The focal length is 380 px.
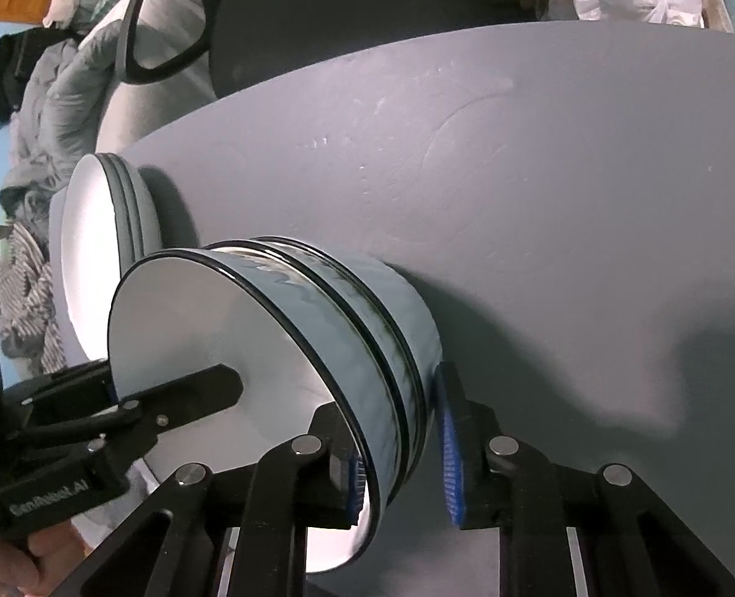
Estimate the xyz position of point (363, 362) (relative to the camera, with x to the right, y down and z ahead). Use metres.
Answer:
(-0.001, 0.016, 0.097)

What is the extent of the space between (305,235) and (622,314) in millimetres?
145

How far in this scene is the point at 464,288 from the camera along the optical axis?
149 mm

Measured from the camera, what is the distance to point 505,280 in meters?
0.140

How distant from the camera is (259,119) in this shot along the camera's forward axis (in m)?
0.185

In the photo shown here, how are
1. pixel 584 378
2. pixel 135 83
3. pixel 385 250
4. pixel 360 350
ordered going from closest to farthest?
pixel 360 350 → pixel 584 378 → pixel 385 250 → pixel 135 83

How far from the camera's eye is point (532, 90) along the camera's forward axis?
0.119 m

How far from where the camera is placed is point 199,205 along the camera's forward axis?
0.722 feet

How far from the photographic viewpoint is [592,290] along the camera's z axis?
124mm

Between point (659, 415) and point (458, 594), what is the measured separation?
17.0 cm

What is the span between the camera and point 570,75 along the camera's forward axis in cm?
11.0

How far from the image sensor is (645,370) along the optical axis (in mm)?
117

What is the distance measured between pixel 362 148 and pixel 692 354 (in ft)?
0.544

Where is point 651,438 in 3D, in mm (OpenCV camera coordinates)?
(118, 62, 118)

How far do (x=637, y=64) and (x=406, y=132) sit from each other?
101 mm

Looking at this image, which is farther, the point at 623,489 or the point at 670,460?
the point at 670,460

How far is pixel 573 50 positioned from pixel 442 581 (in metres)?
0.289

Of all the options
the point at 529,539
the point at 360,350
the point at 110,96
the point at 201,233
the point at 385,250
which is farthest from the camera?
the point at 110,96

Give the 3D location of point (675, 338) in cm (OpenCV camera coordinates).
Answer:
(11.7, 1.7, 10.9)

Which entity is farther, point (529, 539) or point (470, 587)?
point (470, 587)

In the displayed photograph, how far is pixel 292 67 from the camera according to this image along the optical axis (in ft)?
1.360

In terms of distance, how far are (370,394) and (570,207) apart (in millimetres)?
98

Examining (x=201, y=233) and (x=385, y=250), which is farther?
(x=201, y=233)
